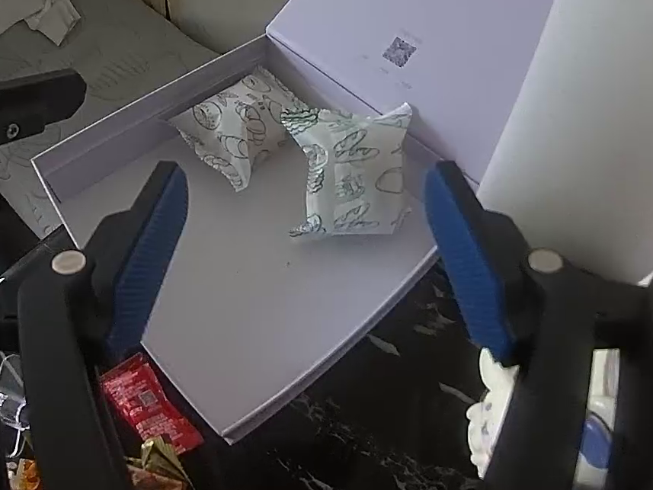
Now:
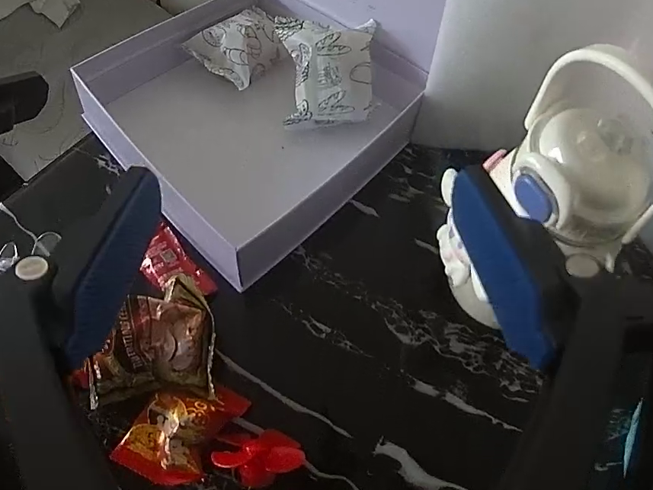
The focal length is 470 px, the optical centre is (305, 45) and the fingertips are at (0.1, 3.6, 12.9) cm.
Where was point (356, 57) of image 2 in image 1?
[384, 162]
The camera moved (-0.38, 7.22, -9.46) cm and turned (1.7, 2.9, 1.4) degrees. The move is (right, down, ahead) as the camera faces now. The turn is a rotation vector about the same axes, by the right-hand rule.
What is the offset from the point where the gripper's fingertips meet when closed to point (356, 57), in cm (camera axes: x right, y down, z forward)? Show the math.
In image 1: (384, 162)
Lens distortion: small
With the camera's turn undone = (384, 162) rotated by (-1.7, -2.9, -1.4) degrees = (363, 174)
Shift in y = 174 − 57 = 117 px
Pixels from centre = 174 − 45 = 129 px
Depth = (focal length × move down − pixels from centre × move ahead) ÷ shift = (470 × 7.22 − 129 × (-9.46)) ÷ 117 = (3393.4 − (-1220.34)) ÷ 117 = 4613.74 ÷ 117 = 39.4 cm
Right of the camera = (x − centre x) × depth ÷ focal length = (356 − 305) × 39.4 ÷ 470 = 4.3 cm
Down from the camera = (y − centre y) × depth ÷ focal length = (57 − 45) × 39.4 ÷ 470 = 1.0 cm
Offset = (right, down, depth) − fingertips = (4.3, 1.0, 39.4) − (0.1, 3.6, 12.9) = (4.2, -2.6, 26.5) cm
Between the fingers? no
